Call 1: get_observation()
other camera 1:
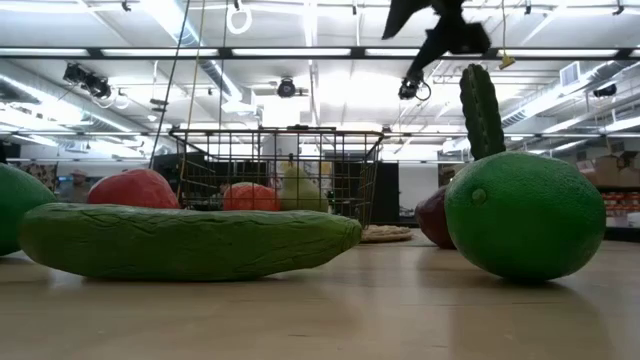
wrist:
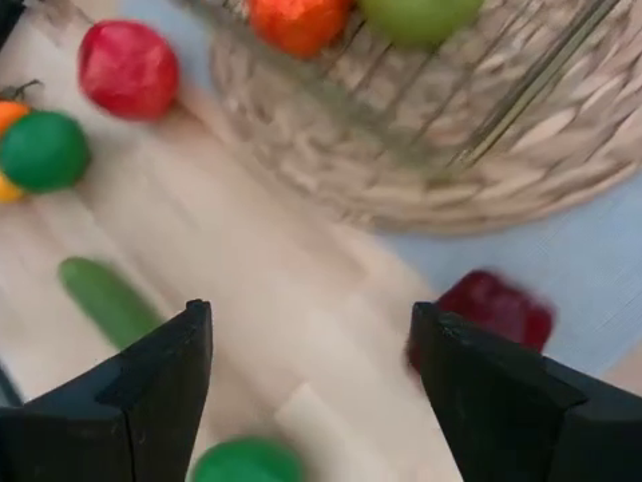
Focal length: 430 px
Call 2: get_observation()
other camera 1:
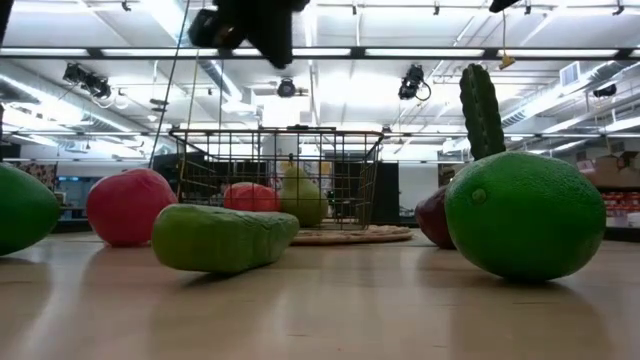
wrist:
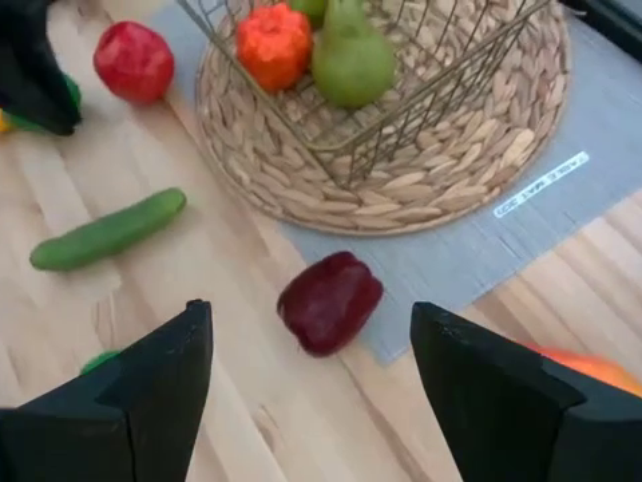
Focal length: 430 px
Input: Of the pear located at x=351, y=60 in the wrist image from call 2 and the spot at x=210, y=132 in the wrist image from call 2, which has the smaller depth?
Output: pear located at x=351, y=60 in the wrist image from call 2
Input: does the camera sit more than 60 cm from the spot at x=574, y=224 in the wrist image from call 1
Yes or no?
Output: No
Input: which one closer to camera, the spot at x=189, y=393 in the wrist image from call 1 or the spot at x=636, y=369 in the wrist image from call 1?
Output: spot at x=189, y=393 in the wrist image from call 1
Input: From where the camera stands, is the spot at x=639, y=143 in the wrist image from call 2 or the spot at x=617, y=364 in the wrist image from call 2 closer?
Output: spot at x=617, y=364 in the wrist image from call 2
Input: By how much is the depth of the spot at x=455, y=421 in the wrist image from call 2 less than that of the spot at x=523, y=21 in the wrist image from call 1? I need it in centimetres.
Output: 20.0
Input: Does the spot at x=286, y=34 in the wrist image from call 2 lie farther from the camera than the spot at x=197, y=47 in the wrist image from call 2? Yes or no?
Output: No
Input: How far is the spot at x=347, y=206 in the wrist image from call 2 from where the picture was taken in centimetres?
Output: 40.6
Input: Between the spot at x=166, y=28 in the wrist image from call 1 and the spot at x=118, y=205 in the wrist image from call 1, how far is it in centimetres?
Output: 16.9
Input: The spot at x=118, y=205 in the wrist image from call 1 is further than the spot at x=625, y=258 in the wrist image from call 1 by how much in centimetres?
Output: 11.5
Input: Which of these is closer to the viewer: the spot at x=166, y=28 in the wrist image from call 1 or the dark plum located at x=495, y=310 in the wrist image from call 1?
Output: dark plum located at x=495, y=310 in the wrist image from call 1
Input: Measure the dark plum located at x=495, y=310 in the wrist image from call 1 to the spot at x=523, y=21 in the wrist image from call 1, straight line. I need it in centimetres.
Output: 18.7
